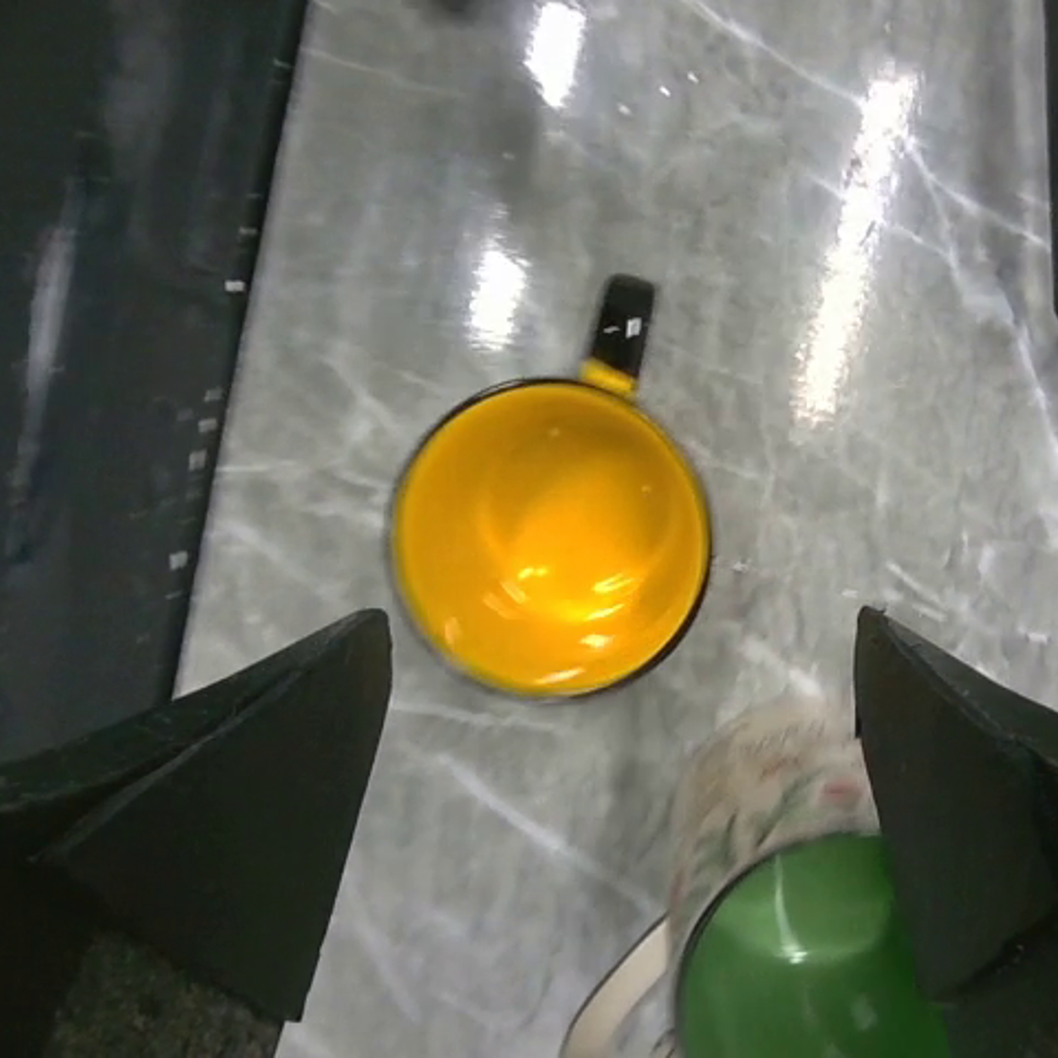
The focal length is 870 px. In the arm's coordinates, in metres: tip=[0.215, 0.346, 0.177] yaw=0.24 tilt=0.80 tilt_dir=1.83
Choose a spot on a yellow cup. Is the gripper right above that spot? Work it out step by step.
Yellow cup: pixel (549, 516)
Spot straight below the gripper: (647, 539)
Offset right in the picture ≈ -0.036 m
Offset up in the picture ≈ 0.008 m
Picture right, in the arm's axes = (cos(yaw), sin(yaw)) = (cos(0.24), sin(0.24)) = (0.971, 0.238)
Picture up, in the arm's axes = (-sin(yaw), cos(yaw)) = (-0.238, 0.971)
Move = offset right × picture right + offset up × picture up = -0.036 × (0.971, 0.238) + 0.008 × (-0.238, 0.971) = (-0.037, -0.001) m
New position = tip + move = (0.215, 0.346) + (-0.037, -0.001) = (0.178, 0.345) m
Distance to move = √((-0.037)² + (-0.001)²) = 0.037 m
Lined up (within 0.02 m)? 0.037 ≥ 0.02, so no
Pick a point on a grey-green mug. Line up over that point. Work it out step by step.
Grey-green mug: pixel (779, 935)
Spot straight below the gripper: (647, 539)
Offset right in the picture ≈ 0.034 m
Offset up in the picture ≈ -0.081 m
Picture right, in the arm's axes = (cos(yaw), sin(yaw)) = (cos(0.24), sin(0.24)) = (0.971, 0.238)
Picture up, in the arm's axes = (-sin(yaw), cos(yaw)) = (-0.238, 0.971)
Move = offset right × picture right + offset up × picture up = 0.034 × (0.971, 0.238) + (-0.081) × (-0.238, 0.971) = (0.052, -0.071) m
New position = tip + move = (0.215, 0.346) + (0.052, -0.071) = (0.267, 0.275) m
Distance to move = √(0.052² + (-0.071)²) = 0.088 m
Lined up before moving (within 0.02 m)? 0.088 ≥ 0.02, so no
